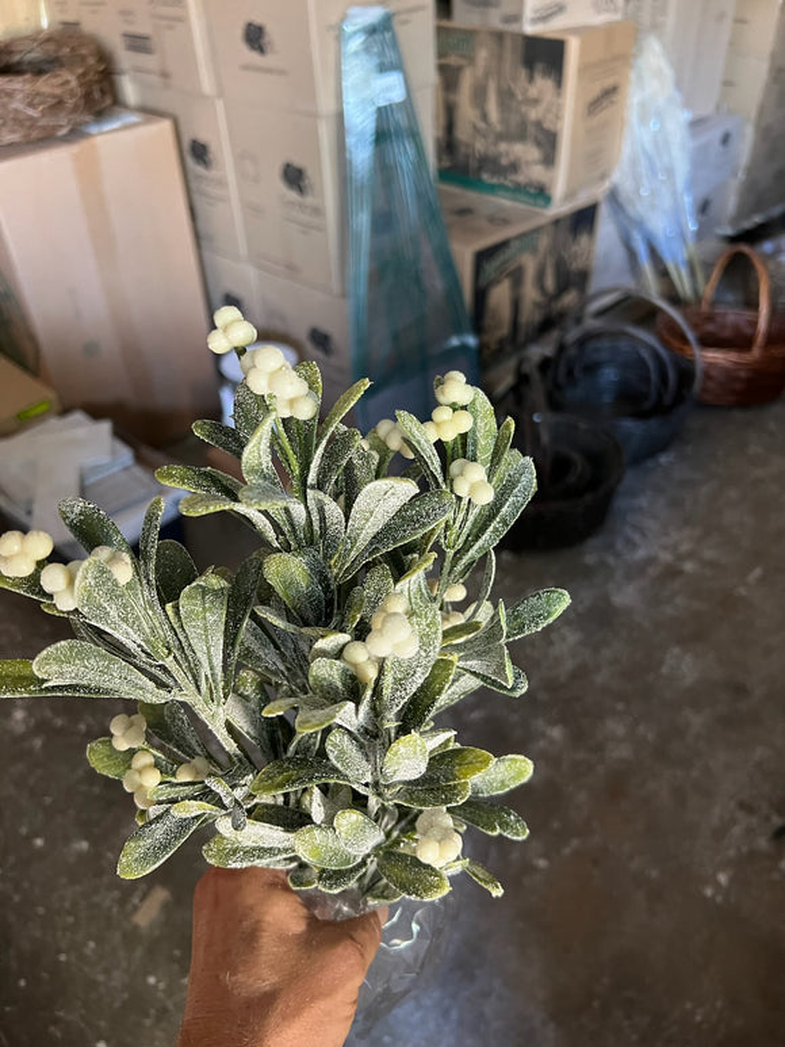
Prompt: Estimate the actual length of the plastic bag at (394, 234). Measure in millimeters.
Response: 955 millimeters

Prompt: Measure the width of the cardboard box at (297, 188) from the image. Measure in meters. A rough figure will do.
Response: 0.38 meters

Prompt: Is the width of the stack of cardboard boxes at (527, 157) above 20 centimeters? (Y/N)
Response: Y

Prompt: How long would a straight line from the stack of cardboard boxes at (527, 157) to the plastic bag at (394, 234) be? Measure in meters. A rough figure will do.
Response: 0.49 meters

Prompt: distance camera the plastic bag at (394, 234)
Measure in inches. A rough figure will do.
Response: 103 inches

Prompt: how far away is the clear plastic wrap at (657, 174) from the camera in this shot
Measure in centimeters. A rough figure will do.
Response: 322 centimeters

